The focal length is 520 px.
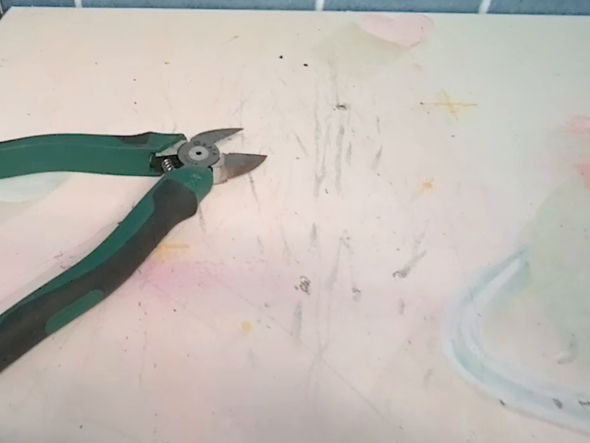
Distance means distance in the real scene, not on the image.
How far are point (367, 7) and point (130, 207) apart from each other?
11.99 inches

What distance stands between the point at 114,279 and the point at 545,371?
16.7cm

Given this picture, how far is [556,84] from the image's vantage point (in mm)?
380

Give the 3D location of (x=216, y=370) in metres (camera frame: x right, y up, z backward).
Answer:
(-0.032, -0.055, -0.210)

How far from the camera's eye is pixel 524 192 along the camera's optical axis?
0.306 meters

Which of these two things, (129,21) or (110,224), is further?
(129,21)

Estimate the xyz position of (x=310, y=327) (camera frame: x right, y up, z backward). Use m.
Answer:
(0.003, -0.041, -0.231)

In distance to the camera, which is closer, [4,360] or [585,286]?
[4,360]

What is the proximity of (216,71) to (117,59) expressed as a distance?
7.4 centimetres

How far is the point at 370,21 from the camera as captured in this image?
0.420 metres

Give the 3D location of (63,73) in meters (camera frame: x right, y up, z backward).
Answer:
(-0.163, 0.098, -0.337)

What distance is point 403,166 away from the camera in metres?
0.309

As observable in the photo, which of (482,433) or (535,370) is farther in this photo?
(535,370)

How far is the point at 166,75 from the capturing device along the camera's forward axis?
13.67 inches

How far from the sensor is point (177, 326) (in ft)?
0.720

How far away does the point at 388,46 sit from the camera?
0.395 m

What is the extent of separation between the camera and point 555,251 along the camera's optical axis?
0.924ft

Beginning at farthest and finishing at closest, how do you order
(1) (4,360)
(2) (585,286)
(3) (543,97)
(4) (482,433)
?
(3) (543,97) → (2) (585,286) → (4) (482,433) → (1) (4,360)

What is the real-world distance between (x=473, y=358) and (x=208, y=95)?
0.655 feet

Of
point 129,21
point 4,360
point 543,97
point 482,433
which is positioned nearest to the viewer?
point 4,360

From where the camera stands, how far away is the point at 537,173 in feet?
1.047

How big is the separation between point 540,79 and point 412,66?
7.2 cm

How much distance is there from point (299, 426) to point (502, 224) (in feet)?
0.468
